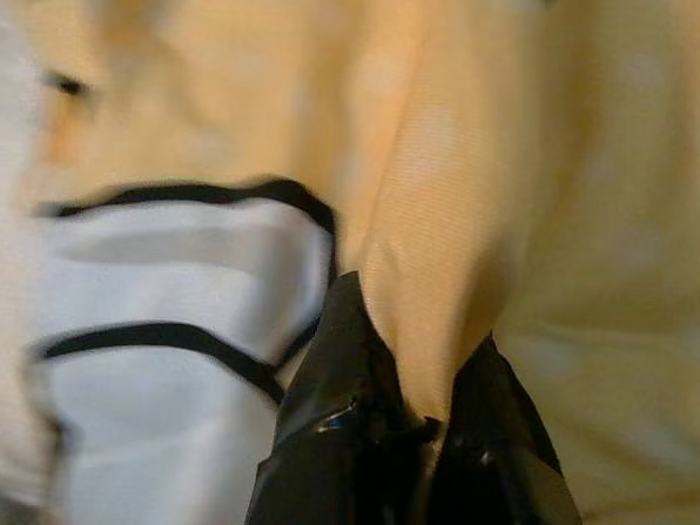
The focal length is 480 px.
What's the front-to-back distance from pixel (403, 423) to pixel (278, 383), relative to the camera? 5 cm
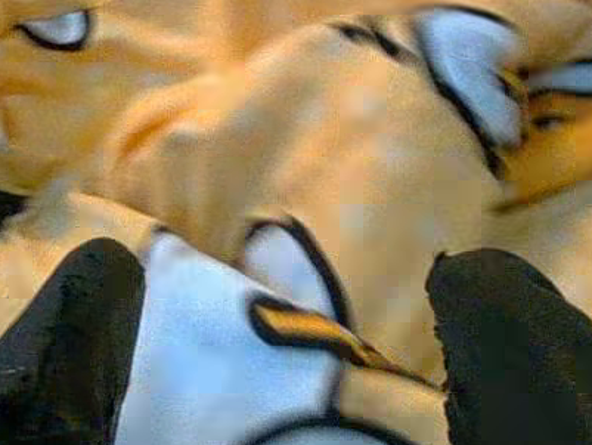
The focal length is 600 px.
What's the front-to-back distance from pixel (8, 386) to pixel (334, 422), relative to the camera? 11 cm
